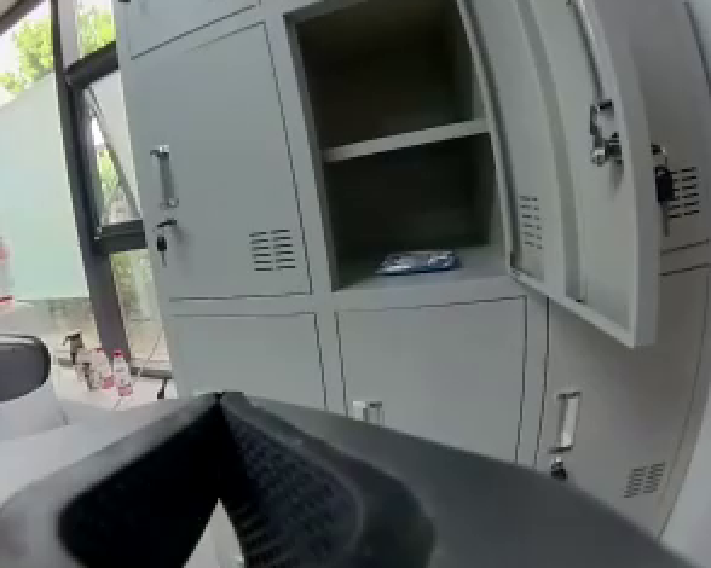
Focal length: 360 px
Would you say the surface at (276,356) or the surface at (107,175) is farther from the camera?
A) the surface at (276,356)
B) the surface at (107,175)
B) the surface at (107,175)
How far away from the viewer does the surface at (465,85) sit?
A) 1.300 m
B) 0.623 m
B) 0.623 m
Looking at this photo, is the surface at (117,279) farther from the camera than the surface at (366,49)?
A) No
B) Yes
B) Yes
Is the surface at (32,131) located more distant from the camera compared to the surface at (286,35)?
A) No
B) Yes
B) Yes
